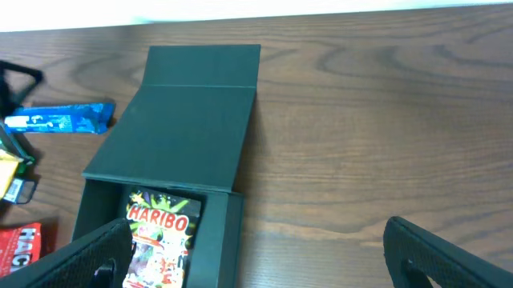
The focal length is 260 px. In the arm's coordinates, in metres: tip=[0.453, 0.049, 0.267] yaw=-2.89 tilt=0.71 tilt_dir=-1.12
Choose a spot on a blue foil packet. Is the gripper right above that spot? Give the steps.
Blue foil packet: pixel (78, 118)
Going straight down, the gripper lands at: (289, 220)
Gap right in the picture ≈ -0.325 m
Gap up in the picture ≈ 0.154 m
Picture right, in the arm's axes = (cos(yaw), sin(yaw)) = (cos(-2.89), sin(-2.89)) = (-0.969, -0.249)
Picture up, in the arm's axes = (-sin(yaw), cos(yaw)) = (0.249, -0.969)
Move = gap right × picture right + gap up × picture up = -0.325 × (-0.969, -0.249) + 0.154 × (0.249, -0.969) = (0.353, -0.068) m
Goal = tip + move = (0.453, 0.049) + (0.353, -0.068) = (0.806, -0.019) m
Distance to move = √(0.353² + (-0.068)²) = 0.359 m
Lined up (within 0.02 m)? 0.359 ≥ 0.02, so no
